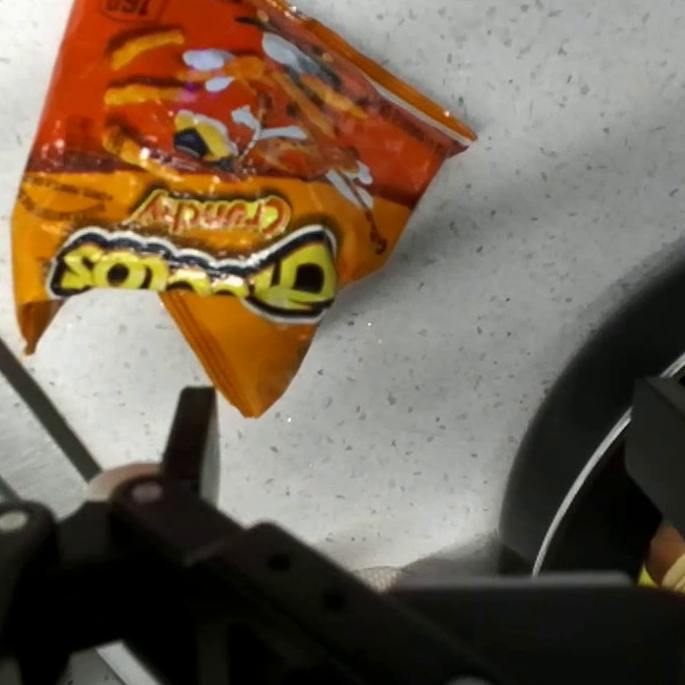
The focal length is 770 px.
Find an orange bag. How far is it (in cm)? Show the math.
Position in the image: (238, 150)
Edges: (39, 130), (398, 236)
Span in pixels = sqrt((398 - 39)^2 + (236 - 130)^2) = 374 px
True span: about 9.5 cm
Distance = focal length * true span / span in pixels = 770 * 9.5 / 374 = 19.6 cm
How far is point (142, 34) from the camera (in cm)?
18.7
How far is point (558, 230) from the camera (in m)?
0.267
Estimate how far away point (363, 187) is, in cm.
19.3
